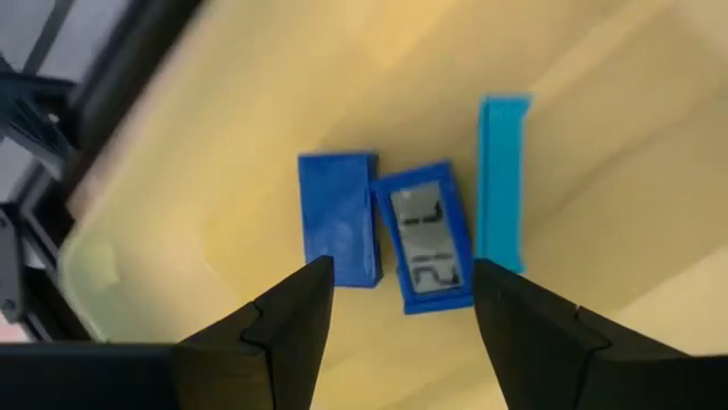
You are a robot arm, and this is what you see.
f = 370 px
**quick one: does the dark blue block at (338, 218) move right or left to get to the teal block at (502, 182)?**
Right.

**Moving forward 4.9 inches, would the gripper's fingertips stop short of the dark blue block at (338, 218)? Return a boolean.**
False

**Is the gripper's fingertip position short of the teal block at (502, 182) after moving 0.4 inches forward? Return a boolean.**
True

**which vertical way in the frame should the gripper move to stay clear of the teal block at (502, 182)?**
Down.

